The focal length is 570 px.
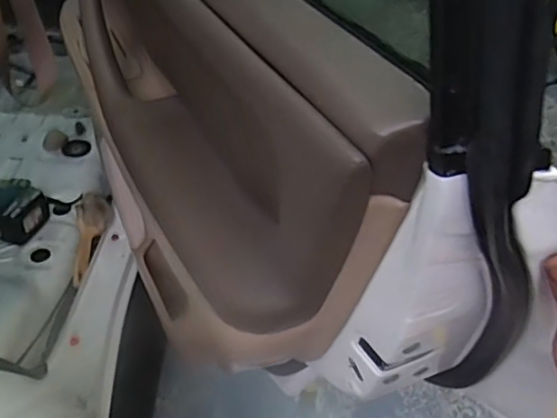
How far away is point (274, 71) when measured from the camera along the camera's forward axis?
0.346 meters

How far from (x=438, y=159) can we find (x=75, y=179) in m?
1.107

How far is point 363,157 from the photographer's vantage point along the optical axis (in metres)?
0.290

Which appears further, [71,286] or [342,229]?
[71,286]

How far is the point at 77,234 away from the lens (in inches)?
45.35

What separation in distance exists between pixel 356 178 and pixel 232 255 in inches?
6.81

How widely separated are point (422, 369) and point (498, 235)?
0.743 ft

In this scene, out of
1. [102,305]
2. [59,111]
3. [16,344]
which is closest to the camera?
[16,344]

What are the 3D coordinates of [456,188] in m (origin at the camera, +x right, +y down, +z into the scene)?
(0.087, -0.010, 0.280)

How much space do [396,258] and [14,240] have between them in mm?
946

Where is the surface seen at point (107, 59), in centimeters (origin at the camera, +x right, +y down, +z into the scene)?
(-18.9, -16.5, 63.2)

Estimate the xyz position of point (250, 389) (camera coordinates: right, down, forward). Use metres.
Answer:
(-0.077, 0.490, 1.550)

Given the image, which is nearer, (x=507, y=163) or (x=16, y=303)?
(x=507, y=163)

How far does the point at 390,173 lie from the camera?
30.3 cm

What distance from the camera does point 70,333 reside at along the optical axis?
1009 millimetres

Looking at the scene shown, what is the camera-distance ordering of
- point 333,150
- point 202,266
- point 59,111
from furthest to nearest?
point 59,111, point 202,266, point 333,150

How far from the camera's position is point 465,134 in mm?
265

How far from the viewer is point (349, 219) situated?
0.336 meters

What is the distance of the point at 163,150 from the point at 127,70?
226mm

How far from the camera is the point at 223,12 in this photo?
0.404 metres

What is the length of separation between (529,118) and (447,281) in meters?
0.139

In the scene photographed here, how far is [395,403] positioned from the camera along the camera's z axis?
1493 millimetres

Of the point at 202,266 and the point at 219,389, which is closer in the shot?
the point at 202,266
